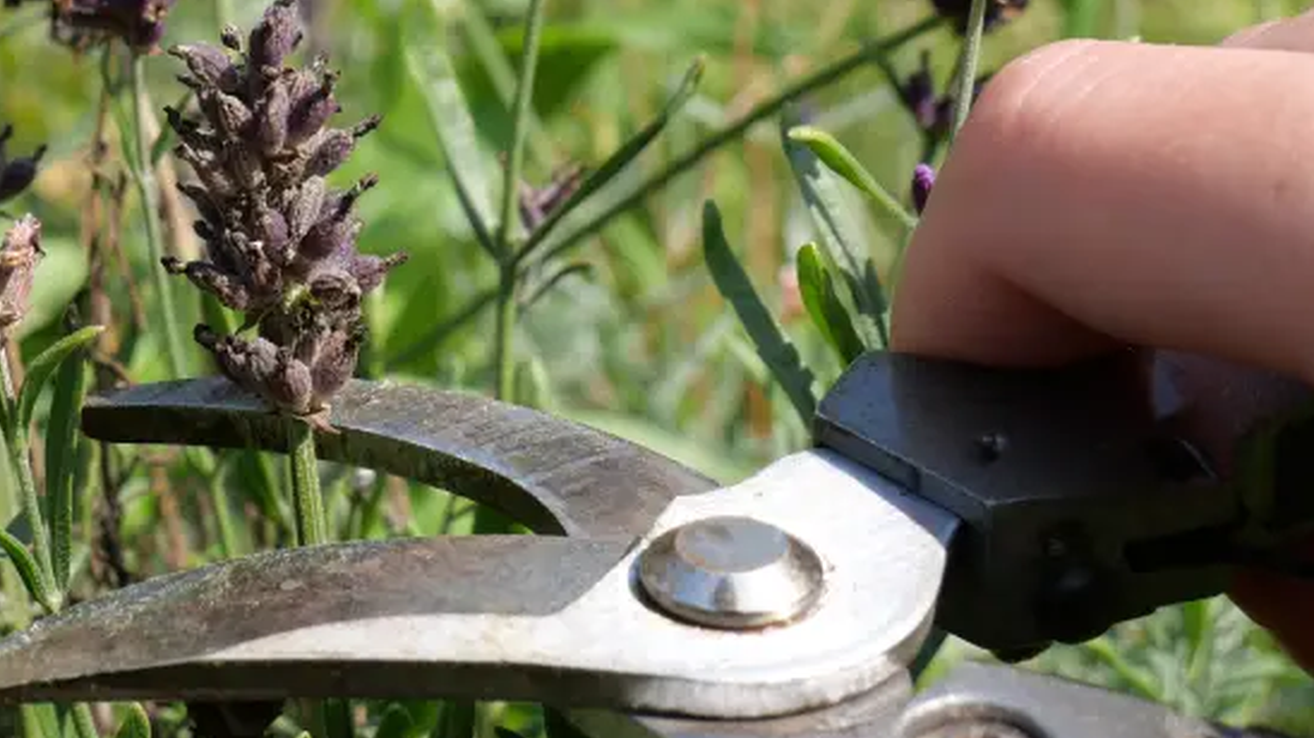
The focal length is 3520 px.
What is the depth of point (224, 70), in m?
0.29
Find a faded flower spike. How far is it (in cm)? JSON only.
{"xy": [274, 214], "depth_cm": 28.7}
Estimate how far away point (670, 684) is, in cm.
26.4
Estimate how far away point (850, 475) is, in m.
0.29
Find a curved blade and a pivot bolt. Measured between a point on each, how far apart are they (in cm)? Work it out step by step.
Curved blade: at (351, 631), depth ≈ 26.2 cm
Pivot bolt: at (732, 573), depth ≈ 27.2 cm
Offset in the image plane ≈ 3.0 cm
Depth offset = 27.2 - 26.2 = 1.0 cm
Total distance = √(offset in the image plane² + depth offset²) = √(3.0² + 1.0²) = 3.2 cm
